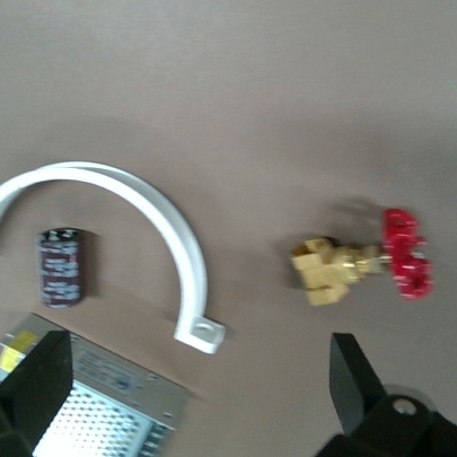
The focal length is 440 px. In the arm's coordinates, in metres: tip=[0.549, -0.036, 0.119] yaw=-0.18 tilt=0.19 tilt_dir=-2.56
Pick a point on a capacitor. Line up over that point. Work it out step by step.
Capacitor: at (61, 269)
Spot straight below the gripper: (238, 245)
Gap right in the picture ≈ -0.112 m
Gap up in the picture ≈ -0.011 m
Picture right, in the arm's axes = (cos(yaw), sin(yaw)) = (cos(-0.18), sin(-0.18)) = (0.984, -0.179)
Picture up, in the arm's axes = (-sin(yaw), cos(yaw)) = (0.179, 0.984)
Move = gap right × picture right + gap up × picture up = -0.112 × (0.984, -0.179) + (-0.011) × (0.179, 0.984) = (-0.112, 0.009) m
Goal = tip + move = (0.549, -0.036) + (-0.112, 0.009) = (0.437, -0.027) m
Length of the move = √((-0.112)² + 0.009²) = 0.112 m
Already lined up (within 0.02 m)? 0.112 ≥ 0.02, so no
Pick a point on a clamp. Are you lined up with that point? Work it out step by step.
Clamp: at (164, 214)
Spot straight below the gripper: (238, 245)
Gap right in the picture ≈ -0.043 m
Gap up in the picture ≈ 0.025 m
Picture right, in the arm's axes = (cos(yaw), sin(yaw)) = (cos(-0.18), sin(-0.18)) = (0.984, -0.179)
Picture up, in the arm's axes = (-sin(yaw), cos(yaw)) = (0.179, 0.984)
Move = gap right × picture right + gap up × picture up = -0.043 × (0.984, -0.179) + 0.025 × (0.179, 0.984) = (-0.038, 0.032) m
Goal = tip + move = (0.549, -0.036) + (-0.038, 0.032) = (0.511, -0.004) m
Length of the move = √((-0.038)² + 0.032²) = 0.050 m
Lined up (within 0.02 m)? 0.050 ≥ 0.02, so no
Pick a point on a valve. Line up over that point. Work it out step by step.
Valve: at (360, 269)
Spot straight below the gripper: (238, 245)
Gap right in the picture ≈ 0.073 m
Gap up in the picture ≈ -0.004 m
Picture right, in the arm's axes = (cos(yaw), sin(yaw)) = (cos(-0.18), sin(-0.18)) = (0.984, -0.179)
Picture up, in the arm's axes = (-sin(yaw), cos(yaw)) = (0.179, 0.984)
Move = gap right × picture right + gap up × picture up = 0.073 × (0.984, -0.179) + (-0.004) × (0.179, 0.984) = (0.071, -0.017) m
Goal = tip + move = (0.549, -0.036) + (0.071, -0.017) = (0.620, -0.053) m
Length of the move = √(0.071² + (-0.017)²) = 0.073 m
Already lined up (within 0.02 m)? 0.073 ≥ 0.02, so no
